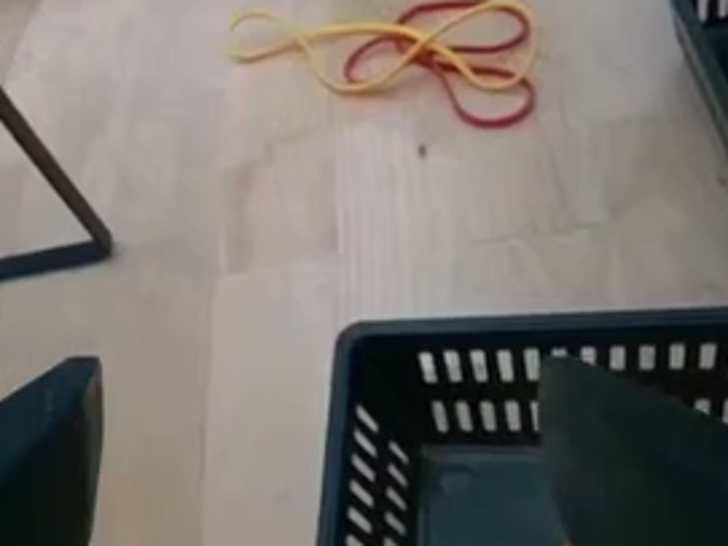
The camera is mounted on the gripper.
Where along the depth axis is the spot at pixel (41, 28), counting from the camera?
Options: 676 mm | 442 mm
442 mm
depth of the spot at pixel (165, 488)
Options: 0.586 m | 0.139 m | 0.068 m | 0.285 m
0.285 m
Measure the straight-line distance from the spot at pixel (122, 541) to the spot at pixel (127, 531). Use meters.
0.004 m
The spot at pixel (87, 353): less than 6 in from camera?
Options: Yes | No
No
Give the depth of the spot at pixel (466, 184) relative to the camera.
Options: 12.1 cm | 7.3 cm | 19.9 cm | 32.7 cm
32.7 cm
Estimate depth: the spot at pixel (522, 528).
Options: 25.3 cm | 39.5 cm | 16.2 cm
25.3 cm
